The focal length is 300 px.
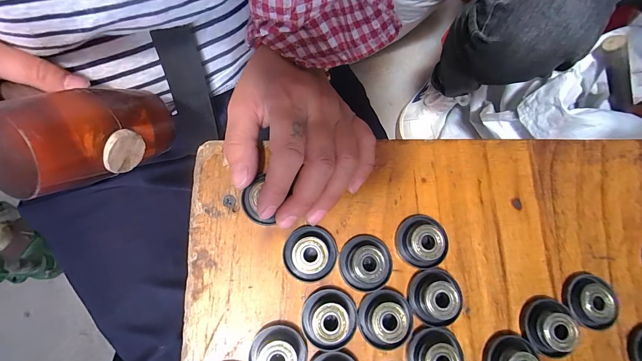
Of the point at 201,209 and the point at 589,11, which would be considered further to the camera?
the point at 589,11

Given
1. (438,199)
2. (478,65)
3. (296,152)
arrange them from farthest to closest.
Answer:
(478,65)
(438,199)
(296,152)

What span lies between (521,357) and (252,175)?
18.9 cm

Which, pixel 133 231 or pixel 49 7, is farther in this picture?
pixel 133 231

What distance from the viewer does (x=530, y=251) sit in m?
0.201

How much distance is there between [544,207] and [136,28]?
0.304 metres

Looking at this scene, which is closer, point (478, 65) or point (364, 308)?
point (364, 308)

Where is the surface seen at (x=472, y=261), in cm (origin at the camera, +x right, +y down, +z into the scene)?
(9.9, 5.3, 19.8)

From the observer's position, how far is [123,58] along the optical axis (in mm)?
234

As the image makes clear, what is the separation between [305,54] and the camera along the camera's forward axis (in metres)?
0.206

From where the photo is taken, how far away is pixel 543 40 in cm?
32.0

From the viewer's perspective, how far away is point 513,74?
35.3cm

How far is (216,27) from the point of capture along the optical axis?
0.829 feet

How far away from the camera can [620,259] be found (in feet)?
0.671

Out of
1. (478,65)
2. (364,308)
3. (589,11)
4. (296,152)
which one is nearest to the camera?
(296,152)

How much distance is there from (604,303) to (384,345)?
14.1cm

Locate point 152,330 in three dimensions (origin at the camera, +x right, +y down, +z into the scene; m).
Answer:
(-0.199, 0.176, 0.358)

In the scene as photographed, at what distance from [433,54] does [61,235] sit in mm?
888

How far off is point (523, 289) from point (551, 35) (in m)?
0.271

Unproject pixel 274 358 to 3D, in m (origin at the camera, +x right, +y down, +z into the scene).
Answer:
(-0.026, 0.098, 0.167)

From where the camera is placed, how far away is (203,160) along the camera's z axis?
201 millimetres

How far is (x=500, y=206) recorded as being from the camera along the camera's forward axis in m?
0.208

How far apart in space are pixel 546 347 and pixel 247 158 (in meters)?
0.212
